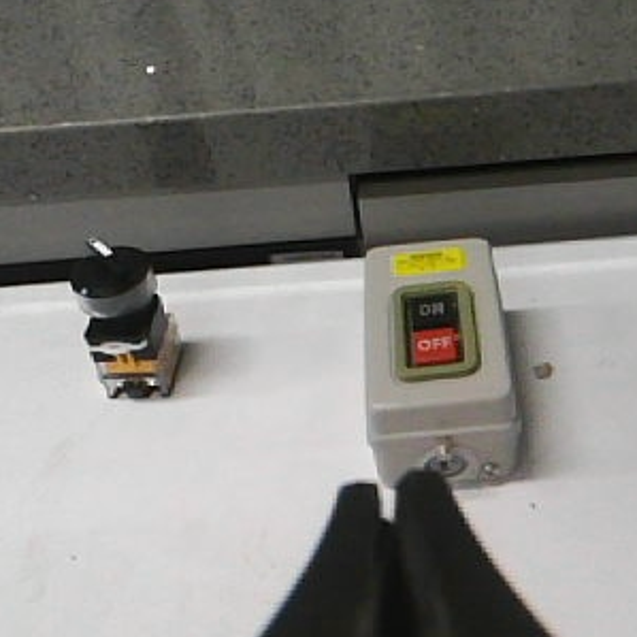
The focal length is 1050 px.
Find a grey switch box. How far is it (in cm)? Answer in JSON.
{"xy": [439, 371], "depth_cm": 39.9}
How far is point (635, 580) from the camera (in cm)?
38.0
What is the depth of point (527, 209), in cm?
53.5
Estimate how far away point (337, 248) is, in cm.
55.2
